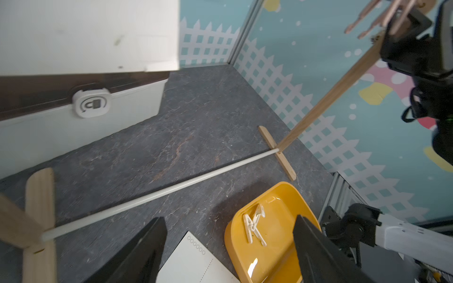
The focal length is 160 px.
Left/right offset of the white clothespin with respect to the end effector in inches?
2.1 inches to the right.
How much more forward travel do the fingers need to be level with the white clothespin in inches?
Approximately 7.5 inches.
